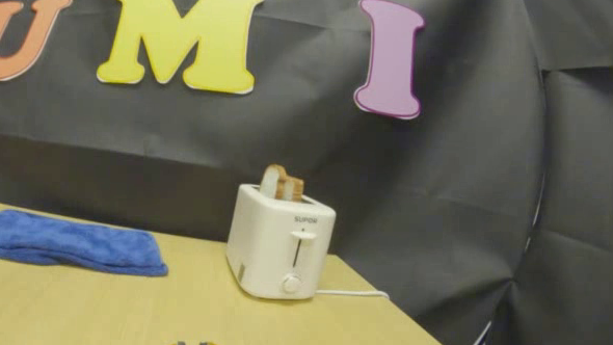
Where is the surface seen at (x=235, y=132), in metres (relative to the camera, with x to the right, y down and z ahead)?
(-0.129, -0.086, 0.630)

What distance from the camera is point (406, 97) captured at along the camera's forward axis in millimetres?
633

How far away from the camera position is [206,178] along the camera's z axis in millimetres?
635

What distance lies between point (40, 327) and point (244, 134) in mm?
498

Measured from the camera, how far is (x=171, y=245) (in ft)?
1.896

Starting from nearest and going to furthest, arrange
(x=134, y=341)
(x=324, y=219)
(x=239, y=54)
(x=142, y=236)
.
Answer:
(x=134, y=341), (x=324, y=219), (x=142, y=236), (x=239, y=54)

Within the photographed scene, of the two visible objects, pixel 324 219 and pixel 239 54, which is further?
pixel 239 54

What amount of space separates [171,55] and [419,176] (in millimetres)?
540

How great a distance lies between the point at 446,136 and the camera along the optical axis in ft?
2.109

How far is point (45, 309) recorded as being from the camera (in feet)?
0.853

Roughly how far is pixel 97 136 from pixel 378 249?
619 mm

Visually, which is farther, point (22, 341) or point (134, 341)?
point (134, 341)

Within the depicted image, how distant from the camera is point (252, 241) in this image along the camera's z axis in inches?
17.95

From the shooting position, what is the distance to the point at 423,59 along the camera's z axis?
63.2 cm

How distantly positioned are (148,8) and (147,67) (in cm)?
15.6

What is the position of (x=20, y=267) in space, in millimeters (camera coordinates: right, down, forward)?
(-376, 139, 324)

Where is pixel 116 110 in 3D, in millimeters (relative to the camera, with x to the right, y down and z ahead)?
(-362, -153, 599)

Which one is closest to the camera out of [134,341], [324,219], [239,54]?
[134,341]

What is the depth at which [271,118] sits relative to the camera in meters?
0.632

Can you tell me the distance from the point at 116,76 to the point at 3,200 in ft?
1.433

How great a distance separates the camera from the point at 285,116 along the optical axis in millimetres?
633

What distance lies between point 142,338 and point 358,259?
0.475 metres
